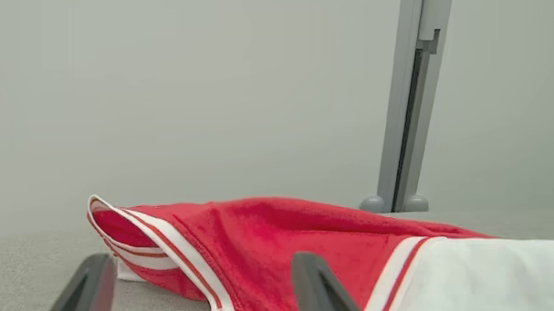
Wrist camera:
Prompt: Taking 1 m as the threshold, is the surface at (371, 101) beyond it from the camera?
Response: no

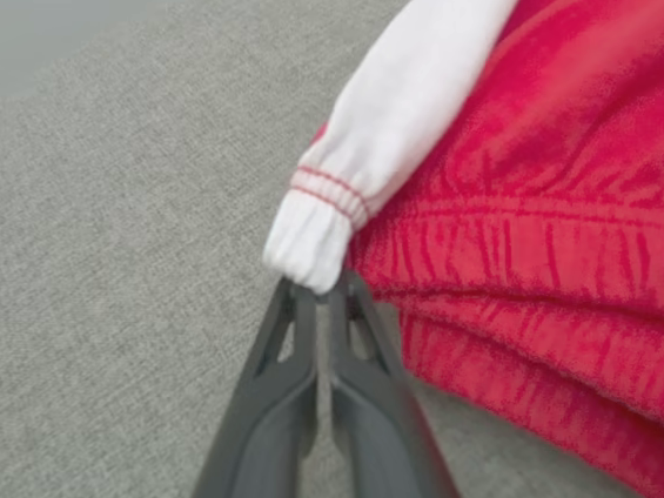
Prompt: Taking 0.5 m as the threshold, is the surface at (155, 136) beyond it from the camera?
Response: no

